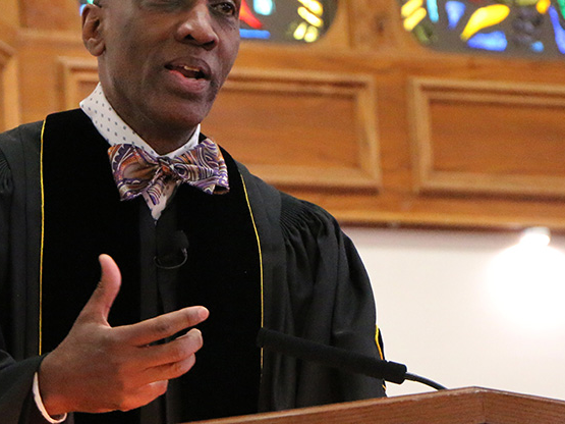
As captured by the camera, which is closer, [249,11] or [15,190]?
[15,190]

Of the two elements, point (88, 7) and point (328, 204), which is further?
point (328, 204)

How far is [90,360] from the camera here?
151 inches

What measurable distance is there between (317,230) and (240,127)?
21.5 feet

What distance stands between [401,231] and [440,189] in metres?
0.23

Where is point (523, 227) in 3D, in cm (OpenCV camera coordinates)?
(96, 6, 1318)

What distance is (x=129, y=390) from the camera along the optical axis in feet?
12.7

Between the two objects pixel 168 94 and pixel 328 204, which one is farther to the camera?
pixel 328 204

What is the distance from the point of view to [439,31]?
13739 mm

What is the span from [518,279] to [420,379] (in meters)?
9.06

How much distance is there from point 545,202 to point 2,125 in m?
2.51

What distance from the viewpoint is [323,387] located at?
5.56m

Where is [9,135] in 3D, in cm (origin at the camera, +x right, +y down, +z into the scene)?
(-48, -14, 585)

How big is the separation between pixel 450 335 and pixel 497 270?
44cm

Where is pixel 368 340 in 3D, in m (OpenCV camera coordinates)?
(0.15, 0.23, 5.83)

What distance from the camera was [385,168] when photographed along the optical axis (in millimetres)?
13008

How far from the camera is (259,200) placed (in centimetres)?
613

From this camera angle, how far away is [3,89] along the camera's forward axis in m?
12.0

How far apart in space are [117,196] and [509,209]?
749 centimetres

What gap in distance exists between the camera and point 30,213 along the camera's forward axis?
218 inches

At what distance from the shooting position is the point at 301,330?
5892 millimetres
